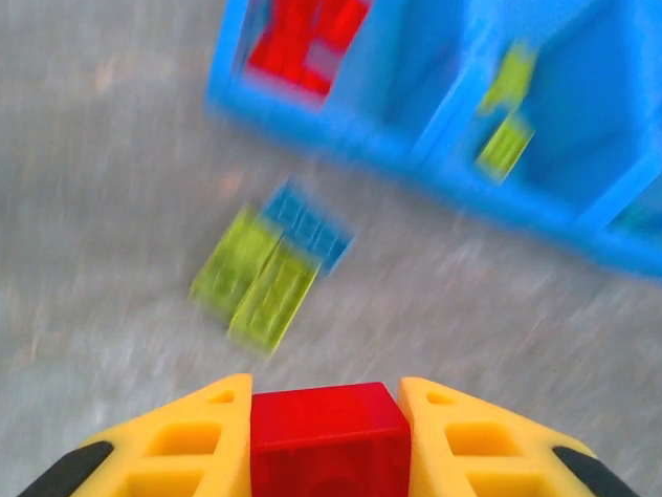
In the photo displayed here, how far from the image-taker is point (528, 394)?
0.341 metres

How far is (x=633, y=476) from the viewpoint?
0.358 meters

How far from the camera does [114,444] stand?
6.3 centimetres

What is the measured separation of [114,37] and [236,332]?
23.1cm

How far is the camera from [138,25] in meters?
0.304

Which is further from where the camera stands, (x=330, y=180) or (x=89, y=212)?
(x=330, y=180)

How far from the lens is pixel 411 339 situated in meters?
0.316

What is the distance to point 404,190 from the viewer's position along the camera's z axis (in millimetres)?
351

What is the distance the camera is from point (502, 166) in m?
0.379

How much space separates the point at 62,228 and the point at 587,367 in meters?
0.433

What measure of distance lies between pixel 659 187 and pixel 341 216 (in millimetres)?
352

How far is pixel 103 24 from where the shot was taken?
0.965ft

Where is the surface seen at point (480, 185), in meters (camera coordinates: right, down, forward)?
(0.111, -0.047, 0.308)

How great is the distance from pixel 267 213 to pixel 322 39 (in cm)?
16.2

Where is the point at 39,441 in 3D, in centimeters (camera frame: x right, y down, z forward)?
(-15.8, 10.5, 21.9)

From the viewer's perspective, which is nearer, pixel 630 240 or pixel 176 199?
pixel 176 199

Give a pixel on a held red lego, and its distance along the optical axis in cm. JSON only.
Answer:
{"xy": [328, 441], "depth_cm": 6.8}

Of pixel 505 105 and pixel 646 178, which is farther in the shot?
pixel 505 105
